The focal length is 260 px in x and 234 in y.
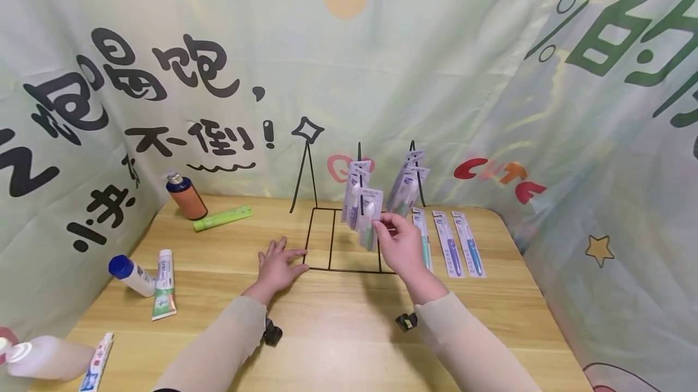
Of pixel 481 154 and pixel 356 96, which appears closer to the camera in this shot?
pixel 356 96

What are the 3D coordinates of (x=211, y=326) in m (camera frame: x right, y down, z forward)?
(-0.217, 0.236, 0.417)

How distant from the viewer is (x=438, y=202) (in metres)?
0.788

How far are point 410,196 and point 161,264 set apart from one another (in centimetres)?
58.2

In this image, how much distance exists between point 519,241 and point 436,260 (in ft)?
0.849

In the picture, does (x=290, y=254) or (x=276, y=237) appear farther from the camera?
(x=276, y=237)

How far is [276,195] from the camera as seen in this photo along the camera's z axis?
2.552 ft

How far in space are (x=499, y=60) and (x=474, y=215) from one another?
488mm

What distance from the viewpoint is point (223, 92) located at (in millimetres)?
479

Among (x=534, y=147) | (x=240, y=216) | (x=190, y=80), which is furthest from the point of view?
(x=240, y=216)

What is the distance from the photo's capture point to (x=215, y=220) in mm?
692

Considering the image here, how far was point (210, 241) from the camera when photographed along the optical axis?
2.149 ft

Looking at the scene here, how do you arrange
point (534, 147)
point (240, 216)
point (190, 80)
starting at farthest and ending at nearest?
point (240, 216)
point (534, 147)
point (190, 80)

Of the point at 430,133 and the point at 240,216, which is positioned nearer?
the point at 430,133

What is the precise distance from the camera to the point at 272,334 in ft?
1.577

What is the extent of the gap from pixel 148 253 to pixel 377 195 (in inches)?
23.08

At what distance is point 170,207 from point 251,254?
306 mm

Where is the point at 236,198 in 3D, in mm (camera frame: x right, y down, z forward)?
(-333, 10, 790)

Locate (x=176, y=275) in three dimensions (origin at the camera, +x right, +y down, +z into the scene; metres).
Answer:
(-0.389, 0.205, 0.590)

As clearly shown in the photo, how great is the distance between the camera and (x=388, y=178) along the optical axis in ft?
2.211

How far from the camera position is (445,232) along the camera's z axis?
71.3 centimetres

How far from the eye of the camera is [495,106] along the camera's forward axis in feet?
1.668

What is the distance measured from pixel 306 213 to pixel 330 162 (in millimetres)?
198
